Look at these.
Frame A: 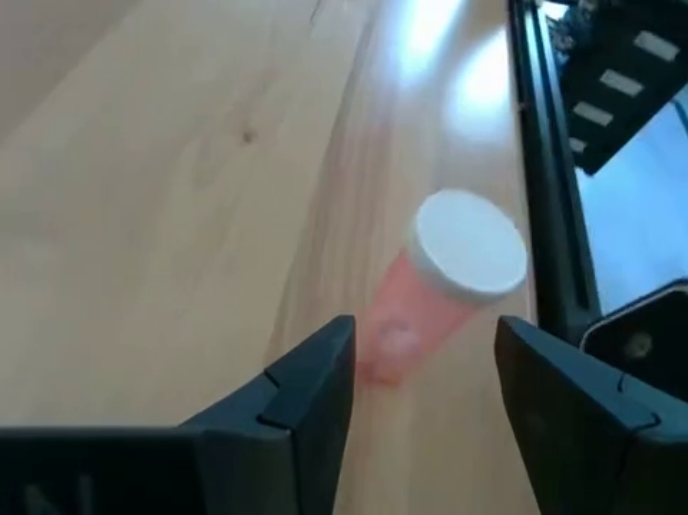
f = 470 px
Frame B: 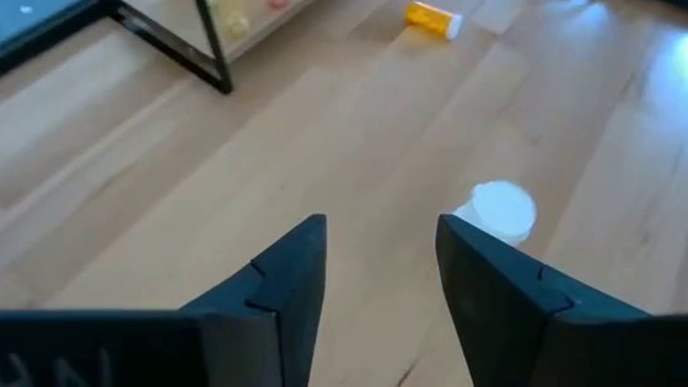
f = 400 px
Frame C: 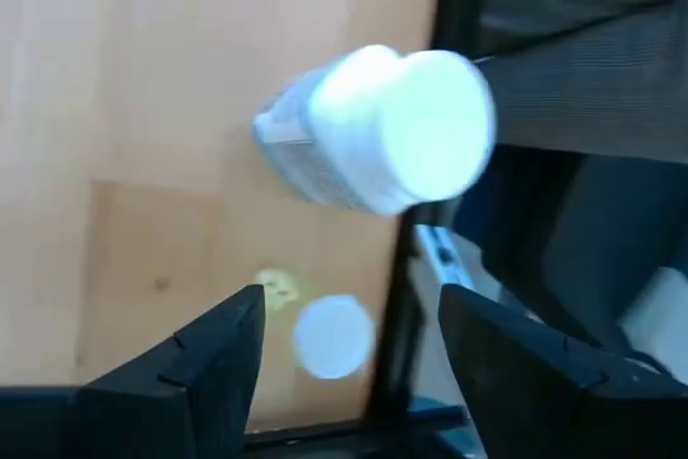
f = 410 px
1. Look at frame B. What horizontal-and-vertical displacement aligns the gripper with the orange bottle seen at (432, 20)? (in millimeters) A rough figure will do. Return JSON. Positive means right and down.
{"right_mm": 94, "down_mm": -61}
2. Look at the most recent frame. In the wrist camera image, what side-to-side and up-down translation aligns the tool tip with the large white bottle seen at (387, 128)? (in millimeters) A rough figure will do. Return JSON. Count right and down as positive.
{"right_mm": 10, "down_mm": -45}
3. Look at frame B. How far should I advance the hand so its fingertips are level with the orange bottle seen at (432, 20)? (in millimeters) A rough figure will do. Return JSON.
{"answer_mm": 394}
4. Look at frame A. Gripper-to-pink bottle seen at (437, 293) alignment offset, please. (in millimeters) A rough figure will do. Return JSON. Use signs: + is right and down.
{"right_mm": 2, "down_mm": -14}
